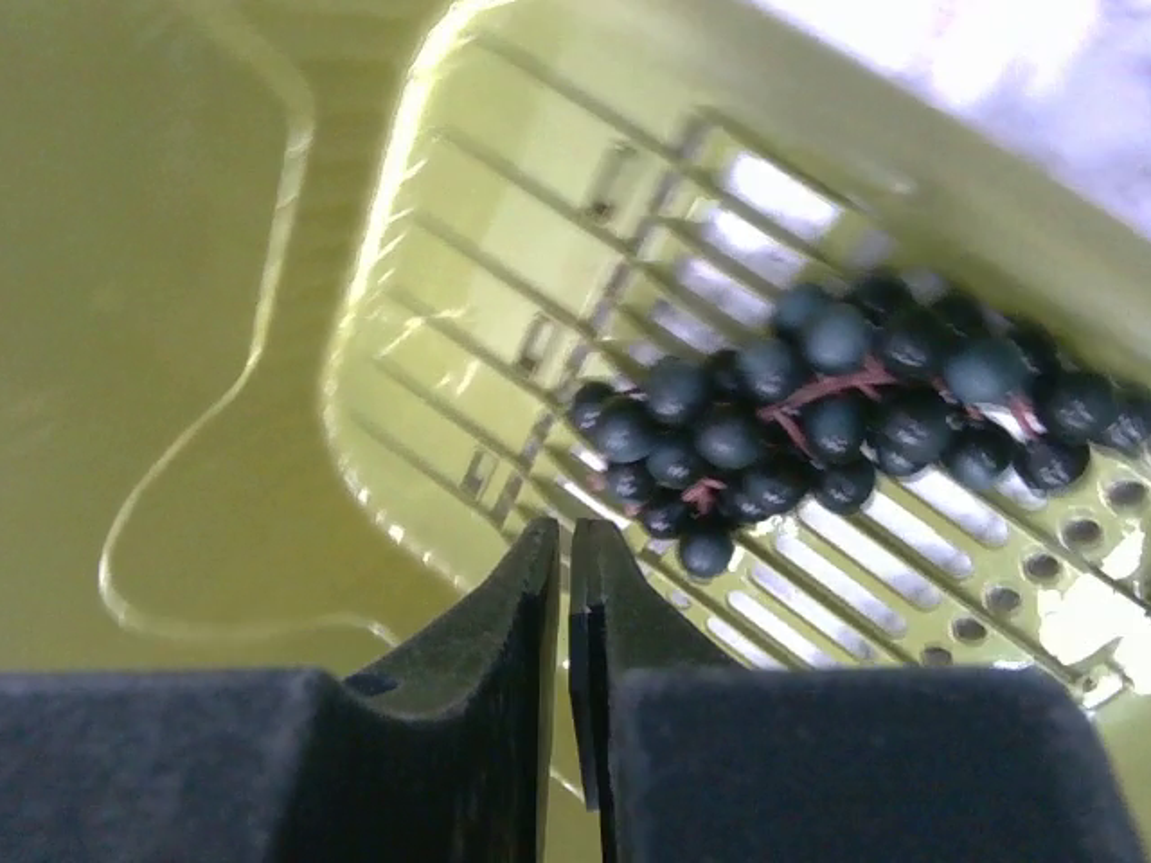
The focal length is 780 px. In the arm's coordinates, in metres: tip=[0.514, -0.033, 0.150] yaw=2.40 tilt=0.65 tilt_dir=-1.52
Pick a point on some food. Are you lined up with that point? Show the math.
Food: at (851, 396)
Going straight down, the gripper lands at: (706, 406)
Gap right in the picture ≈ 0.035 m
Gap up in the picture ≈ 0.006 m
Picture right, in the arm's axes = (cos(yaw), sin(yaw)) = (cos(2.40), sin(2.40)) = (-0.737, 0.675)
Picture up, in the arm's axes = (-sin(yaw), cos(yaw)) = (-0.675, -0.737)
Move = gap right × picture right + gap up × picture up = 0.035 × (-0.737, 0.675) + 0.006 × (-0.675, -0.737) = (-0.030, 0.019) m
New position = tip + move = (0.514, -0.033) + (-0.030, 0.019) = (0.484, -0.014) m
Length of the move = √((-0.030)² + 0.019²) = 0.036 m
Lined up (within 0.02 m)? 0.036 ≥ 0.02, so no
